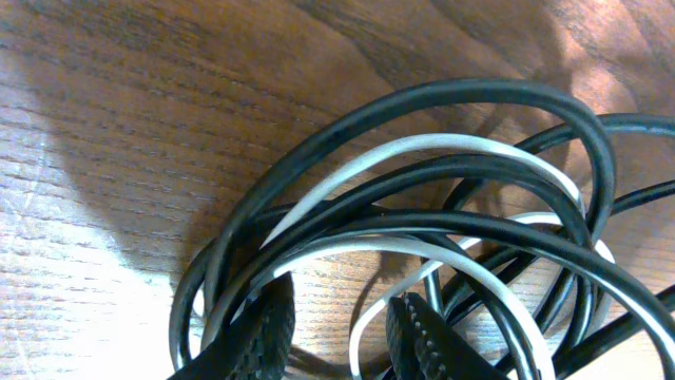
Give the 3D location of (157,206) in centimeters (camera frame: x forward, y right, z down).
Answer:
(7.2, -3.9, 0.3)

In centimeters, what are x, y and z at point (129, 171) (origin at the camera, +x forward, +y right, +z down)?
(6.7, -4.2, -0.4)

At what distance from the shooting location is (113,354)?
88 mm

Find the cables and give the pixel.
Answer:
[480,90]

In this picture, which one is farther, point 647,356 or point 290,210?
point 647,356

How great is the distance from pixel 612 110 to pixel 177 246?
0.417 ft

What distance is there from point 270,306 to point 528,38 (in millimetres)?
87

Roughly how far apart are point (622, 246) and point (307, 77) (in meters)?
0.156

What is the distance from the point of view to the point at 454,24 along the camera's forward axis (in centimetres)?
7.3

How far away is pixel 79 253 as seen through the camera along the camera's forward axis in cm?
7.2

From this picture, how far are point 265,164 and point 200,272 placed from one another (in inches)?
1.17

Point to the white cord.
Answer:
(423, 145)

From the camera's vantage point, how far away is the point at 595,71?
93 millimetres

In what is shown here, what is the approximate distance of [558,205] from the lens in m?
0.090

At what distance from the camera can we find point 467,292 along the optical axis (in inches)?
4.48

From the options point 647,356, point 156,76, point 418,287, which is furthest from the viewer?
point 647,356

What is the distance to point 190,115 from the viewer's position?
0.066 meters

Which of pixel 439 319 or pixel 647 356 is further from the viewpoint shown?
pixel 647 356

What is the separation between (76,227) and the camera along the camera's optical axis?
6.9 cm
